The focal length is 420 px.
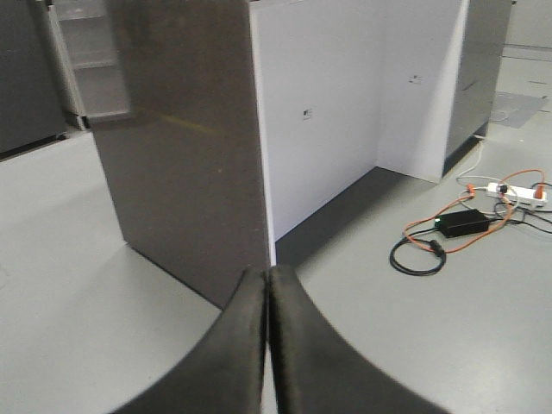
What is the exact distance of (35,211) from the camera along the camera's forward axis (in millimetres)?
1928

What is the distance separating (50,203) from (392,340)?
5.252ft

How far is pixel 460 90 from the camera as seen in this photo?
179.1cm

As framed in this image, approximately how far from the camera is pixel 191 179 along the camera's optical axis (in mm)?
1147

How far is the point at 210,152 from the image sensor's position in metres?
1.037

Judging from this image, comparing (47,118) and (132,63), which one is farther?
(47,118)

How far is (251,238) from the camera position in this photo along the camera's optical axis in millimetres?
1076

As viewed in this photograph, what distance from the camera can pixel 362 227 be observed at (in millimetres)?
1679

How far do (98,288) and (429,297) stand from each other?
108.6 cm

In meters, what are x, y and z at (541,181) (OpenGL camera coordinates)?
(1.234, 0.037, -1.917)

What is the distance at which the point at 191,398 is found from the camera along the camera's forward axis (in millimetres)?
61

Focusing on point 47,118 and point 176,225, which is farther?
point 47,118

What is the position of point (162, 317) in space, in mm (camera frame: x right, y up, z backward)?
(-318, -398, -1326)

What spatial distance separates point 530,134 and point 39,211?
2.533m

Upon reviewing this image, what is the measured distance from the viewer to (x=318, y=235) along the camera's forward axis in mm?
1652

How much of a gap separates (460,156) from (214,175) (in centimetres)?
155.2

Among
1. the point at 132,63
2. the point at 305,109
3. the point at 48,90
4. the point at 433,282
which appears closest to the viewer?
the point at 132,63

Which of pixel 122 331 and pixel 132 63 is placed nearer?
pixel 132 63

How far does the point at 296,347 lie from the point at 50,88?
2.812 metres

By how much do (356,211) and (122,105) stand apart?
1.024 m

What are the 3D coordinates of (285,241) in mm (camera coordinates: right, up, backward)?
(79, -201, -1632)

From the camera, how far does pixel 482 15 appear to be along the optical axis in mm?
1723

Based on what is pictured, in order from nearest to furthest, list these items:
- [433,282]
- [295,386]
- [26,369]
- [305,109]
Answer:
[295,386] → [26,369] → [433,282] → [305,109]
